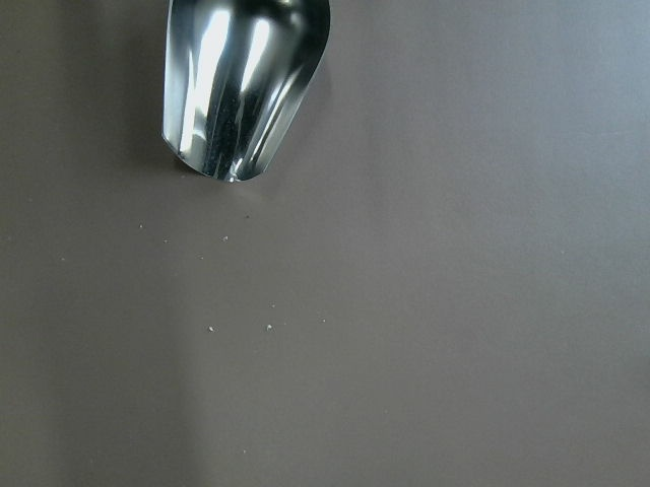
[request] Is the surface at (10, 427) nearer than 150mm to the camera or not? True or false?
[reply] False
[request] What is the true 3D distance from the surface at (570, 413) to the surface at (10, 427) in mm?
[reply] Around 393mm
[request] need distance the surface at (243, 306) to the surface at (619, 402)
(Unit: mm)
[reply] Around 292mm
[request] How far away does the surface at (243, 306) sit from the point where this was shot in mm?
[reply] Around 324mm
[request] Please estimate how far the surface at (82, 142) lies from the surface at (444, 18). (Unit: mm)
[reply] Around 264mm
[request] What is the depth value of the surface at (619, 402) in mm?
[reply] Around 355mm
